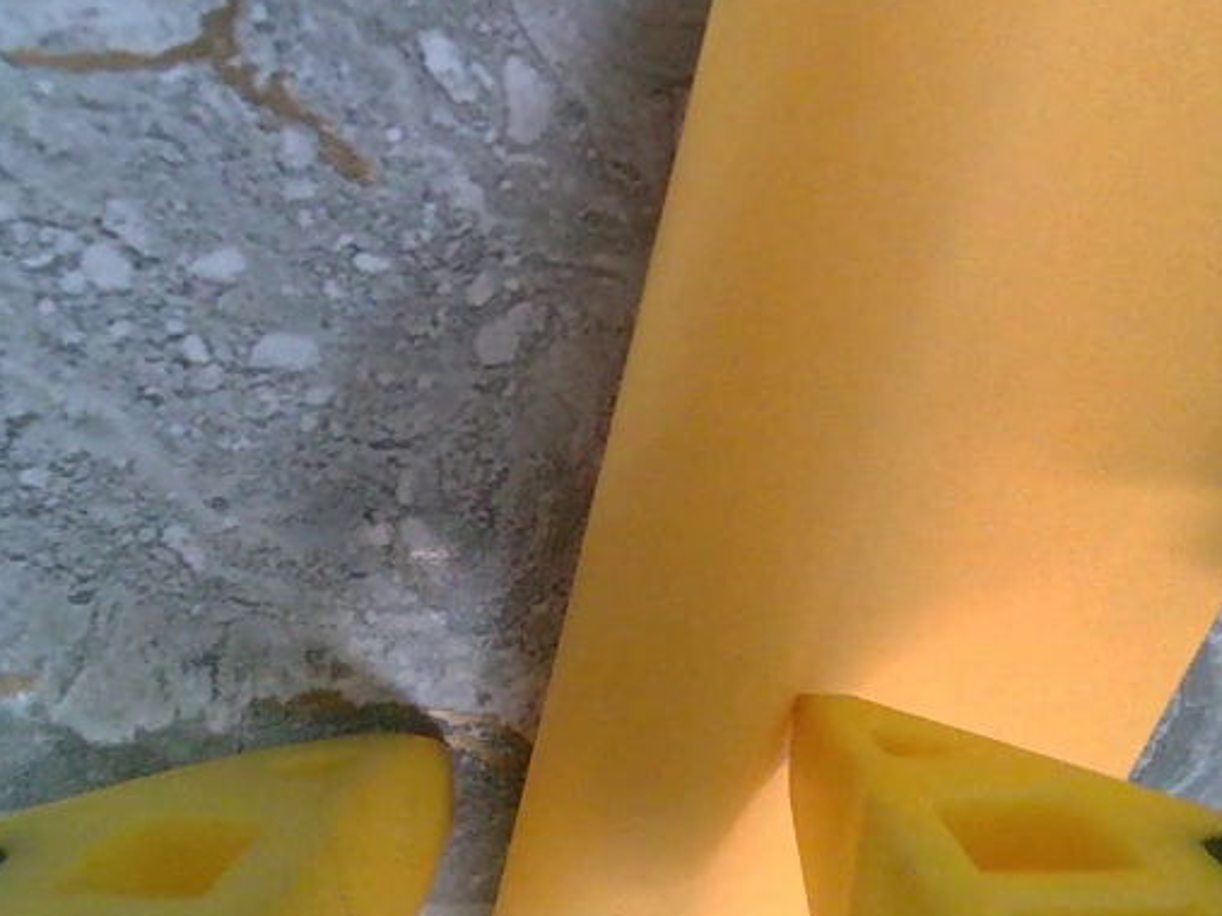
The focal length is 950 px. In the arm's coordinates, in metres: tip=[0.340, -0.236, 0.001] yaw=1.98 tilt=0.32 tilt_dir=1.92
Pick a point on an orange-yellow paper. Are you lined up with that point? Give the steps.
Orange-yellow paper: at (984, 367)
Where the gripper would land: (594, 750)
Offset right in the picture ~ 0.036 m
Offset up in the picture ~ 0.037 m
Picture right, in the arm's axes = (cos(yaw), sin(yaw)) = (cos(1.98), sin(1.98)) = (-0.398, 0.917)
Picture up, in the arm's axes = (-sin(yaw), cos(yaw)) = (-0.917, -0.398)
Move = offset right * picture right + offset up * picture up = 0.036 * (-0.398, 0.917) + 0.037 * (-0.917, -0.398) = (-0.048, 0.018) m
Goal = tip + move = (0.340, -0.236) + (-0.048, 0.018) = (0.292, -0.218) m
Distance to move = sqrt((-0.048)**2 + 0.018**2) = 0.051 m
Lined up (within 0.02 m)? 0.051 >= 0.02, so no
